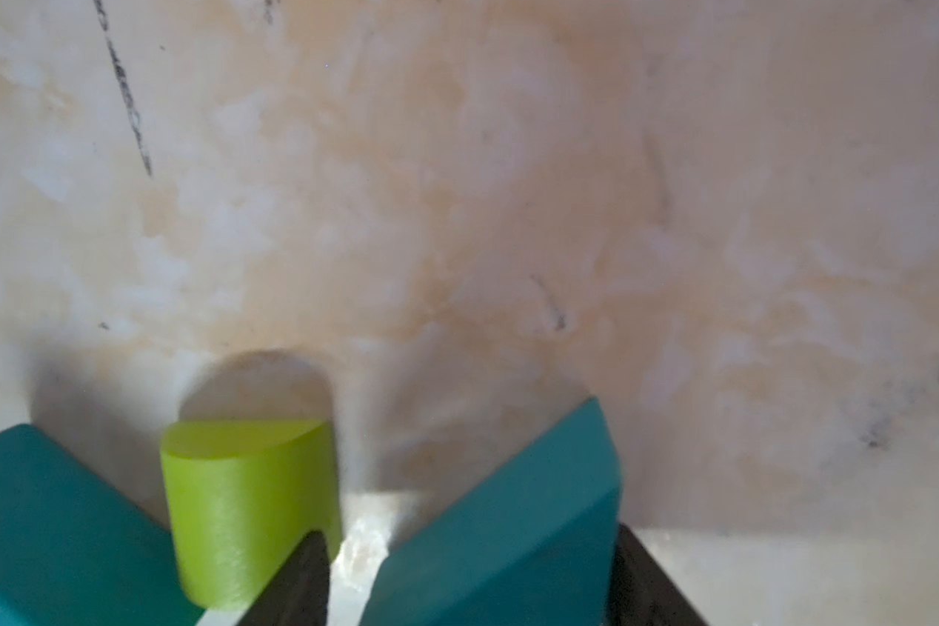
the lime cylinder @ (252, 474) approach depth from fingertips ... 0.6 centimetres
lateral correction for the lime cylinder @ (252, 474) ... left
